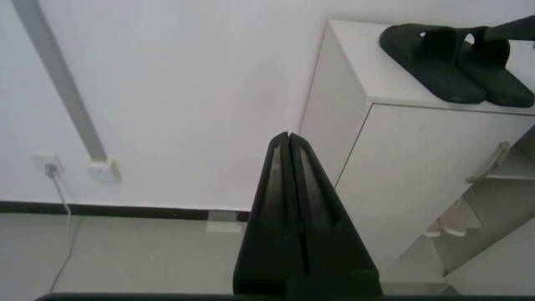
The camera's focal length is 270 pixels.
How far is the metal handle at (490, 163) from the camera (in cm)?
42.5
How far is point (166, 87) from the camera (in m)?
0.63
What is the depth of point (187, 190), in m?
0.89
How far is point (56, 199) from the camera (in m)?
0.90
